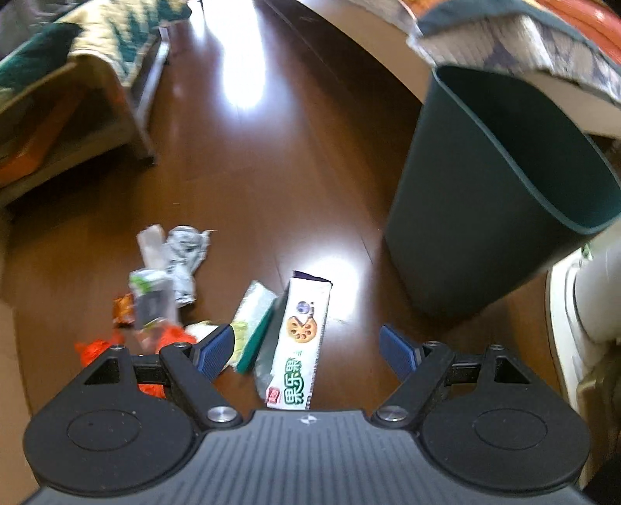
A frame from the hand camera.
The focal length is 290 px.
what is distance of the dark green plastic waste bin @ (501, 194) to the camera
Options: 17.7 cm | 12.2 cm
17.7 cm
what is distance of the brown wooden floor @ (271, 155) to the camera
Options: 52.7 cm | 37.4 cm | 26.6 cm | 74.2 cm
52.7 cm
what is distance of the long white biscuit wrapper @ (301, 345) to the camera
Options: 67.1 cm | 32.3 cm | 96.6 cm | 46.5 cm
32.3 cm
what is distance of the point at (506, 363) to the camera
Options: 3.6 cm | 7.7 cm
7.7 cm
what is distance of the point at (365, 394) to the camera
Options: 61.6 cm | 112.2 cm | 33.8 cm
33.8 cm
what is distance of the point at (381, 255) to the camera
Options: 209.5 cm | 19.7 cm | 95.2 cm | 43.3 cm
43.3 cm
